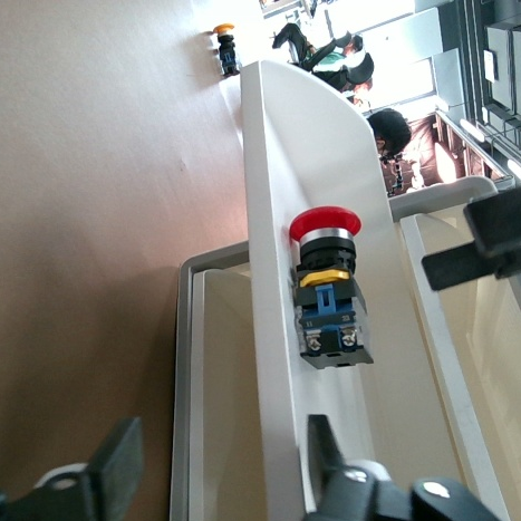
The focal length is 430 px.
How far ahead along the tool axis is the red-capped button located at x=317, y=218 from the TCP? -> 6.5 cm
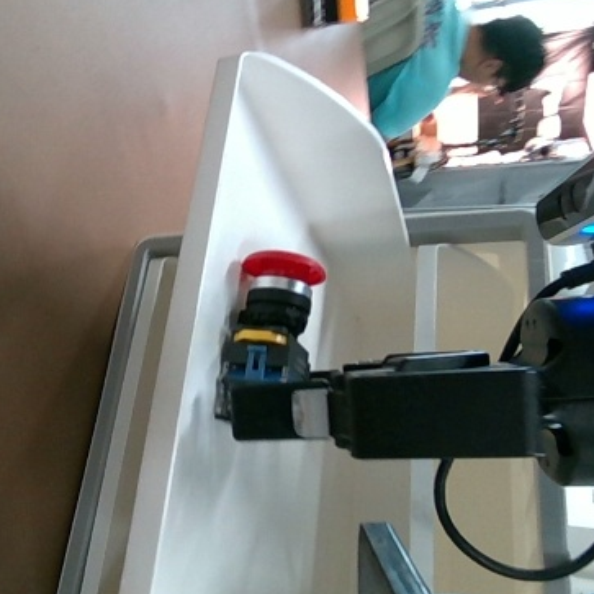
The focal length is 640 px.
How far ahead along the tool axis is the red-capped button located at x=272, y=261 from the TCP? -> 12.1 cm
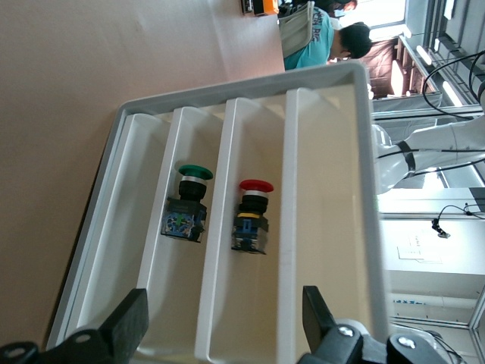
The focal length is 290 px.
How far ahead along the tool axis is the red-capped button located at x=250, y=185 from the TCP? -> 15.0 cm
